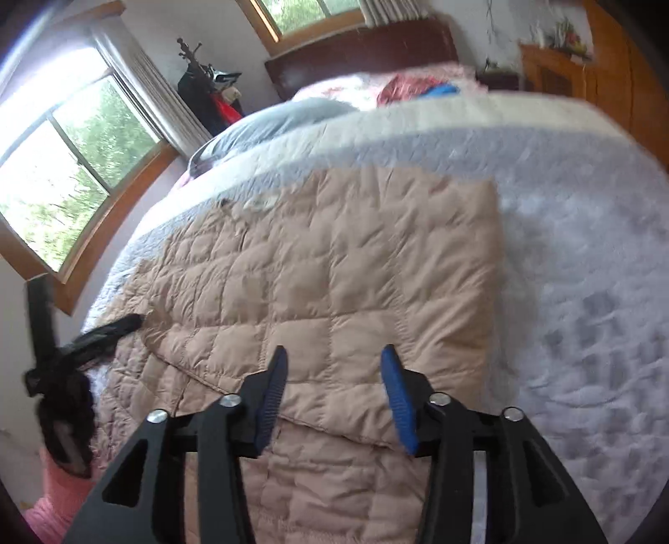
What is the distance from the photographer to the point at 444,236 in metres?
0.16

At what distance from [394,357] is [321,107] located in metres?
0.91

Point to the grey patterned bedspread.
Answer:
[586, 293]

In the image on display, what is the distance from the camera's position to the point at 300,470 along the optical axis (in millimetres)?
143

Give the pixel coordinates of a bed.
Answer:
[586, 272]

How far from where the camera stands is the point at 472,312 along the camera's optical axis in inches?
5.23

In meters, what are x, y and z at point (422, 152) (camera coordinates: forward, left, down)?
(0.282, -0.111, -0.168)

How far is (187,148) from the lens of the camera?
1.55 meters

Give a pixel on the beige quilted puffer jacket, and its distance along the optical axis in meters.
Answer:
(334, 272), 0.194 meters

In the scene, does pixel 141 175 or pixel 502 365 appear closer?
pixel 502 365

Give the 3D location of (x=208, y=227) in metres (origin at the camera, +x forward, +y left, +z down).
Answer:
(0.359, 0.195, -0.090)

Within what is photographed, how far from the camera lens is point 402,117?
36.6 cm

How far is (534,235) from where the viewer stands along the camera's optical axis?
0.544ft

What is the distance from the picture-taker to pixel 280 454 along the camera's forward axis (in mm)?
154

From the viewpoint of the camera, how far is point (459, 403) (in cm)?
7.1

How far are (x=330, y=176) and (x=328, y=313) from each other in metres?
0.20

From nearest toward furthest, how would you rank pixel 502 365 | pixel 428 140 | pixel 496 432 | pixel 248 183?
pixel 496 432 < pixel 502 365 < pixel 428 140 < pixel 248 183

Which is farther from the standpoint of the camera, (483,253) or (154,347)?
(154,347)

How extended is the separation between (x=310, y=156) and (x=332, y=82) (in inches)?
80.56

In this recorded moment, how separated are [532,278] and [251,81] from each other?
2.89 m
